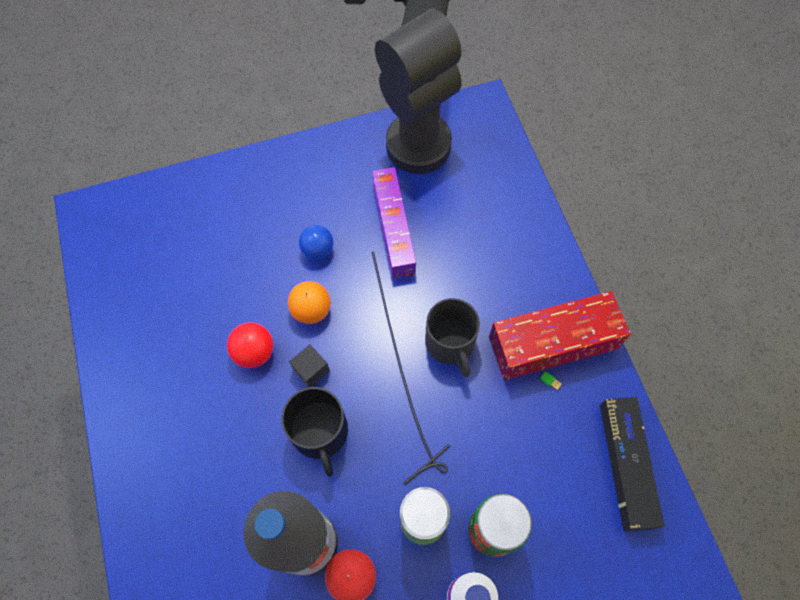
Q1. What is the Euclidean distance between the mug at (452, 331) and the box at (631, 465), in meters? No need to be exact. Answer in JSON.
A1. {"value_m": 0.34}

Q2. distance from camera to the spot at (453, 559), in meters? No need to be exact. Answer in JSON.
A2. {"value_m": 1.01}

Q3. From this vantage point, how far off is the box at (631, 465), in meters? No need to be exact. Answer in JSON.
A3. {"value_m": 1.02}

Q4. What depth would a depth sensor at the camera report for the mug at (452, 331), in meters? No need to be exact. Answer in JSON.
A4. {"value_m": 1.14}

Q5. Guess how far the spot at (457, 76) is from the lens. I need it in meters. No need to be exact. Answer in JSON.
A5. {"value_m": 1.10}

